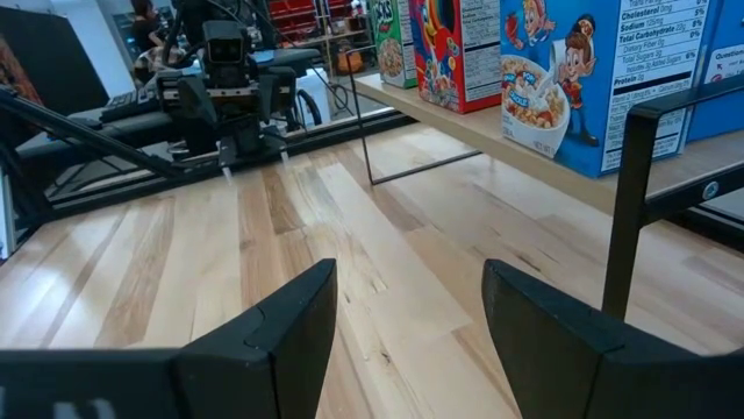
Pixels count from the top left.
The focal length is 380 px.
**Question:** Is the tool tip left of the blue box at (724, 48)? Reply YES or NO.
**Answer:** YES

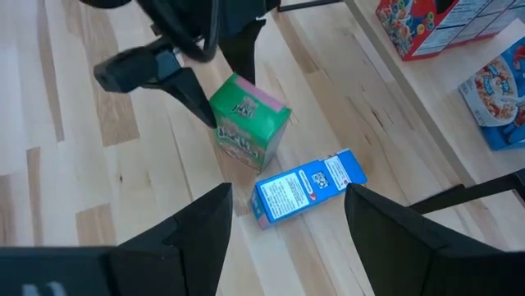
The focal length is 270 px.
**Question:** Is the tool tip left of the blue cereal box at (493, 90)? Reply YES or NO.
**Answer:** YES

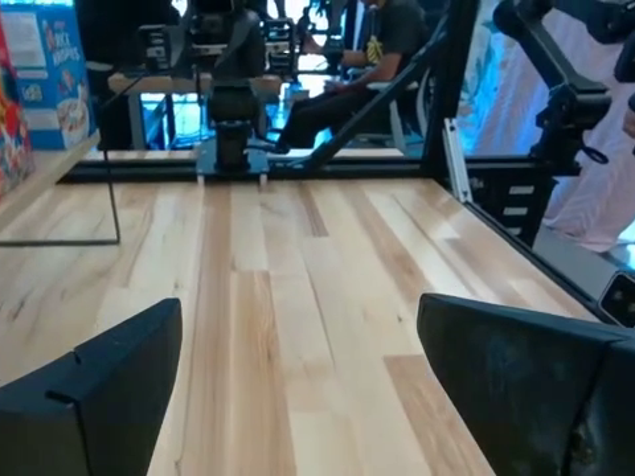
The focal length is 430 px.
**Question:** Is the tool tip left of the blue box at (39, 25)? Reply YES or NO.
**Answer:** NO

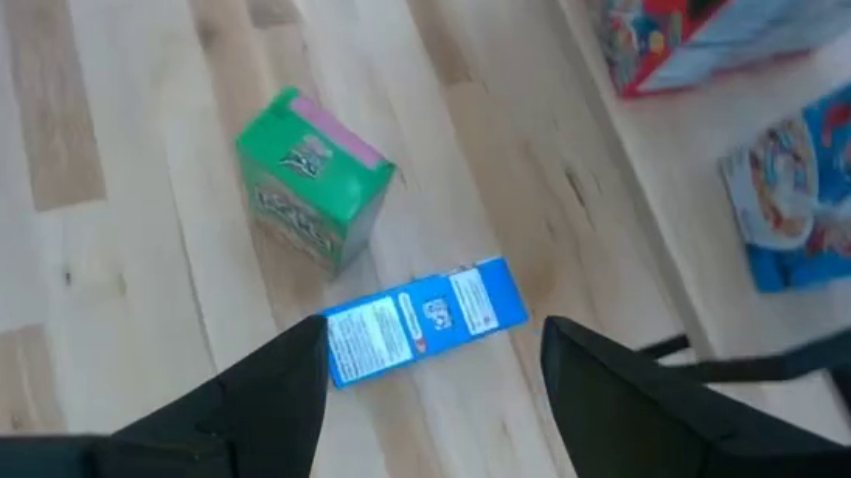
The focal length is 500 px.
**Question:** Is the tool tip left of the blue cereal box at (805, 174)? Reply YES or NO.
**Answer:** YES

